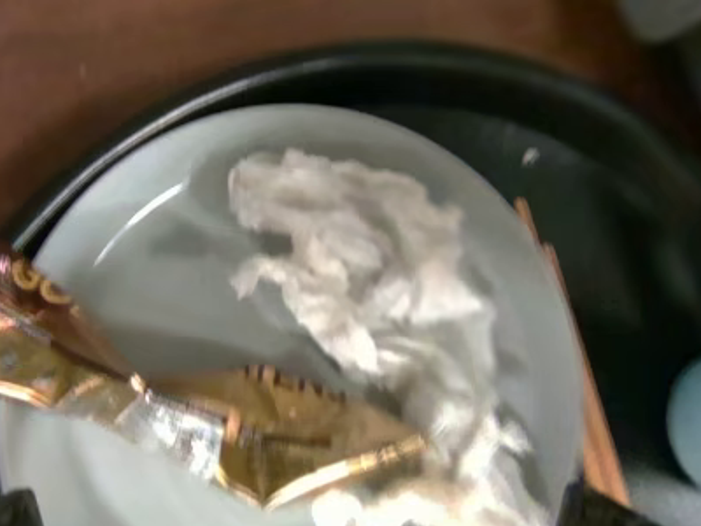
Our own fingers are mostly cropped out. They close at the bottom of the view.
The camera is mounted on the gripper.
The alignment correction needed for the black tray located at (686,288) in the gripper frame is 16.4 cm right and 2.3 cm down.
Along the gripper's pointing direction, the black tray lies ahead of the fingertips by 15.2 cm.
